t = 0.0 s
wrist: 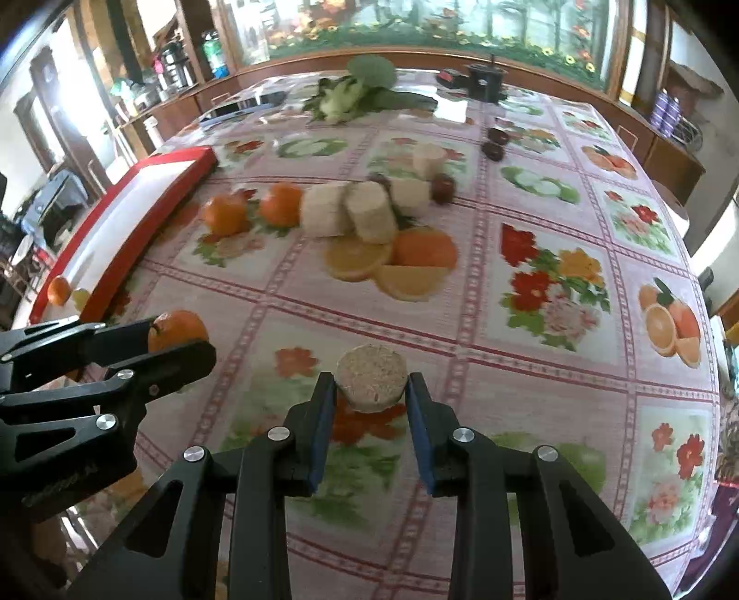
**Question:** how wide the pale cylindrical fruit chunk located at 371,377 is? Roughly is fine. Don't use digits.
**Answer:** three centimetres

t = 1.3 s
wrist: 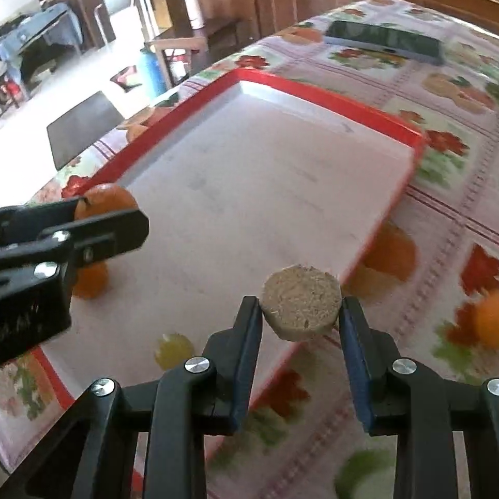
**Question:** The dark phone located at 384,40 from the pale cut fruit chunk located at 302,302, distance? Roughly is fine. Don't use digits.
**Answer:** thirty-nine centimetres

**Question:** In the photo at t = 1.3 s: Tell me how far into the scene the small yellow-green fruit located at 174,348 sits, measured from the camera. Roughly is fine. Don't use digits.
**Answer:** fifteen centimetres

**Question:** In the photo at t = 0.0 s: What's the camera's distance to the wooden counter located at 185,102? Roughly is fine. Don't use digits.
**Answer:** ninety-five centimetres

